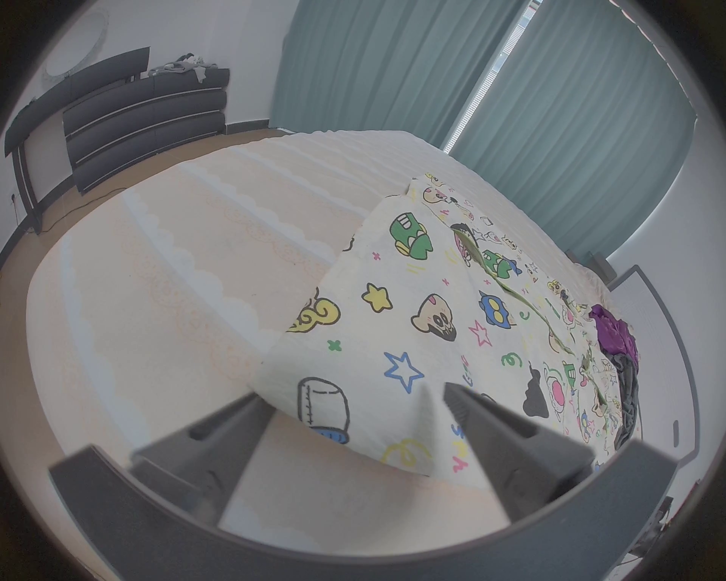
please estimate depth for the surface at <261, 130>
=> 140.1cm
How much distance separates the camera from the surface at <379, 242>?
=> 16.4cm
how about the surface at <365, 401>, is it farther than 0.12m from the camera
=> no
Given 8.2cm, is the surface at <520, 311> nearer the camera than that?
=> no
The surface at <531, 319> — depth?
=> 19.5cm
